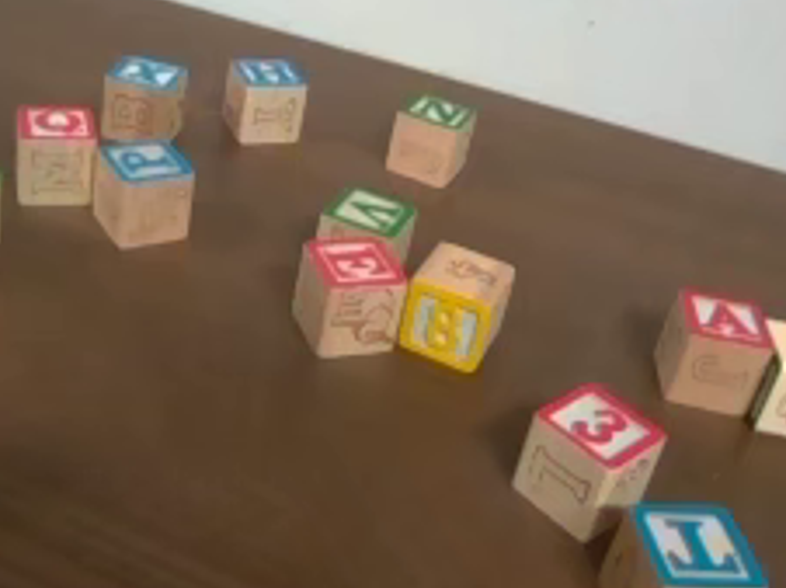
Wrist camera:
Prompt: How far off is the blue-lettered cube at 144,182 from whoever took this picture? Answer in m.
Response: 0.43 meters

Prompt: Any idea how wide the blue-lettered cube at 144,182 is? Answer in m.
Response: 0.04 meters

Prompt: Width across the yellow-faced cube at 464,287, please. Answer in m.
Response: 0.03 meters

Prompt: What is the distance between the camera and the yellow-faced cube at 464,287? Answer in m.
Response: 0.40 meters

